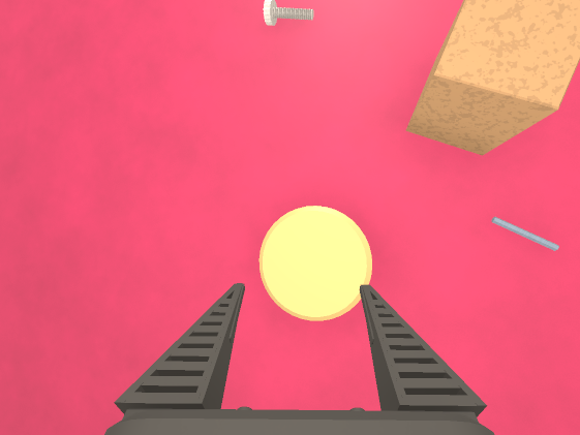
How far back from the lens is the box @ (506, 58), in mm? 130mm
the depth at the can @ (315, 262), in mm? 191mm
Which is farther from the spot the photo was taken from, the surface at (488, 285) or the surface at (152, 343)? the surface at (152, 343)
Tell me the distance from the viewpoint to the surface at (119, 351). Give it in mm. 267mm
